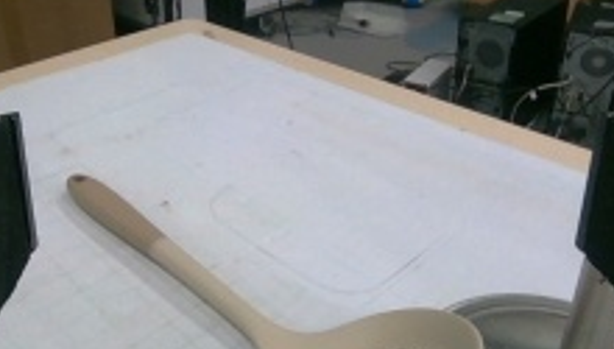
Is pixel (x=520, y=311) at a shallower depth than pixel (x=48, y=93)? Answer yes or no. -> yes
What's the depth to pixel (x=350, y=107)? -> 22.4 inches
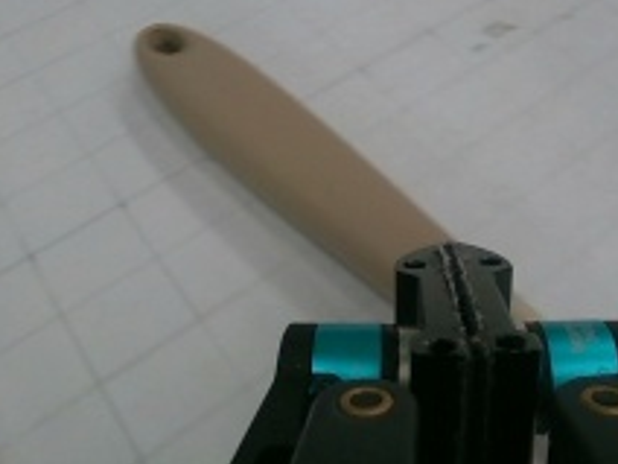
What's the depth to pixel (x=7, y=459)? -> 4.9 inches
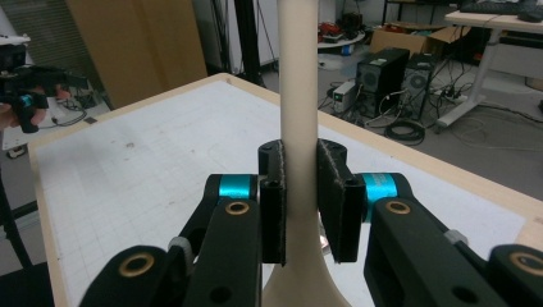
What's the depth to pixel (x=105, y=149)? -> 23.8 inches
